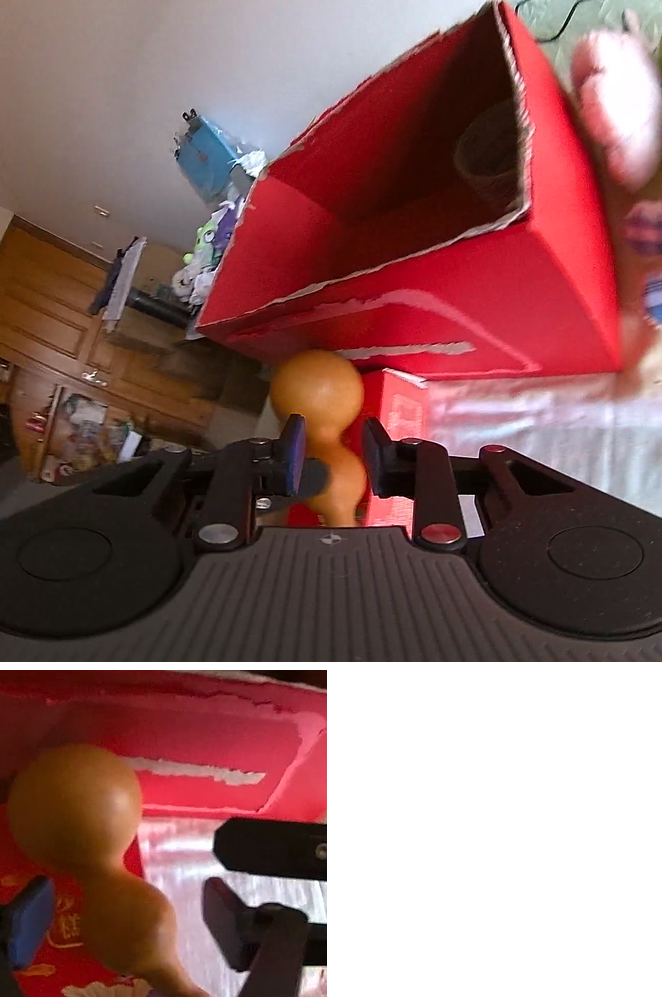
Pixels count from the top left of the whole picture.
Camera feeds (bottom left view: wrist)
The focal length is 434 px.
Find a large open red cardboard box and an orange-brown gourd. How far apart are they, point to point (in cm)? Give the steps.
Large open red cardboard box: pixel (62, 719), depth ≈ 18.3 cm
Orange-brown gourd: pixel (73, 800), depth ≈ 16.5 cm
Offset in the image plane ≈ 3.5 cm
Depth offset = 18.3 − 16.5 = 1.8 cm
Total distance = √(offset in the image plane² + depth offset²) = √(3.5² + 1.8²) = 3.9 cm
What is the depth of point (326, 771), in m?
0.22
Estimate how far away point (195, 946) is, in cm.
23.5
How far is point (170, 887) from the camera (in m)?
0.25
